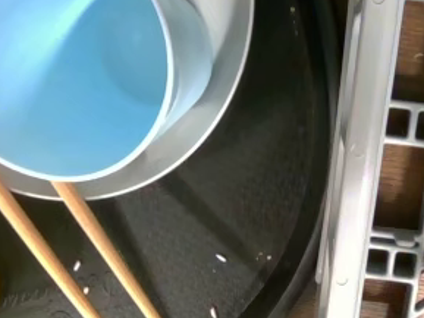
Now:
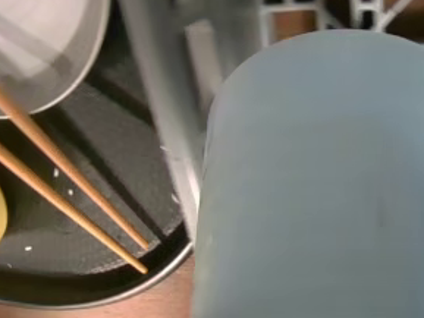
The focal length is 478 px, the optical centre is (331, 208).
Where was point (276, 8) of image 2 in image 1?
[396, 140]
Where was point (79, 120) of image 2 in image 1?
[132, 213]
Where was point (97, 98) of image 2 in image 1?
[161, 194]
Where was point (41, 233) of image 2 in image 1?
out of view
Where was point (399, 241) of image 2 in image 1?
out of view
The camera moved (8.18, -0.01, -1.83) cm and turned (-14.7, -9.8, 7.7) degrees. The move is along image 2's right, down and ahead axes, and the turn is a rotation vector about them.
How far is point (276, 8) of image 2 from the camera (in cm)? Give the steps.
In image 1: (396, 140)
Lens distortion: small
With the camera's turn undone = (396, 140) rotated by (14.7, 9.8, -7.7) degrees = (471, -14)
Shift in x = 471 - 276 = 195 px
Pixels from centre = 471 - 331 = 140 px
Depth = (focal length * move right - pixels from centre * move ahead) / shift = (478 * 8.18 - 140 * (-1.83)) / 195 = (3910.04 - (-256.2)) / 195 = 4166.24 / 195 = 21.4 cm
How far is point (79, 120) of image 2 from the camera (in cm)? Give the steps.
In image 1: (132, 213)
Lens distortion: small
With the camera's turn undone = (132, 213) rotated by (14.7, 9.8, -7.7) degrees = (213, 112)
Shift in x = 213 - 79 = 134 px
Pixels from centre = 213 - 331 = -118 px
Depth = (focal length * move right - pixels from centre * move ahead) / shift = (478 * 8.18 - (-118) * (-1.83)) / 134 = (3910.04 - 215.94) / 134 = 3694.1 / 134 = 27.6 cm
